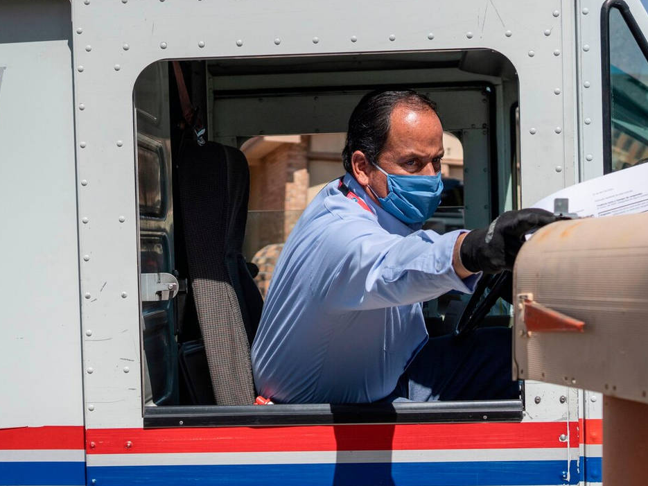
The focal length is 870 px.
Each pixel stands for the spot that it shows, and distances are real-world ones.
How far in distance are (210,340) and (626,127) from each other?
1223mm

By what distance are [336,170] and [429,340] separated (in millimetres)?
8361

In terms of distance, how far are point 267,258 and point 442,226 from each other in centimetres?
178

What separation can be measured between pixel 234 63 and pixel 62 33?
1.11m

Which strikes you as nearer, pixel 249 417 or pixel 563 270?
pixel 563 270

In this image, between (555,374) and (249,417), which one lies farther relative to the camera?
(249,417)

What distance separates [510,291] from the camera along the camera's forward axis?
2381 mm

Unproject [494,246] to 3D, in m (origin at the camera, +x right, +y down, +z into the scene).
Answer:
(0.33, 0.01, 1.69)

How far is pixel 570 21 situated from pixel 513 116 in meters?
1.00

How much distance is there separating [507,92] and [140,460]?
6.31ft

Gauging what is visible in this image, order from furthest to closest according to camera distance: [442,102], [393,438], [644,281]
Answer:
1. [442,102]
2. [393,438]
3. [644,281]

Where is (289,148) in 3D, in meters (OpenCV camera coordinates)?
(-0.42, -1.12, 10.51)

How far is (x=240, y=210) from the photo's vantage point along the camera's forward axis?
2884mm

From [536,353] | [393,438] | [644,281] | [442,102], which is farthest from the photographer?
[442,102]

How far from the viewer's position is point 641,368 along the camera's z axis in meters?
1.25

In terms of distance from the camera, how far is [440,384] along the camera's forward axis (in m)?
2.63

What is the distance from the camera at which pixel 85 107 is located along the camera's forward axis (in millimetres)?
2121

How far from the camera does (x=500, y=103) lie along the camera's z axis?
3.34 meters

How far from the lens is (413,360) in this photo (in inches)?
107

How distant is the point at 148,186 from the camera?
2.34 metres

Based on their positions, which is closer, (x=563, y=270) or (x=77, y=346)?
(x=563, y=270)

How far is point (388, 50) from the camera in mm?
2129

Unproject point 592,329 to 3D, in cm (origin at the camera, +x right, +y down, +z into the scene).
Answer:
(42, 14, 136)
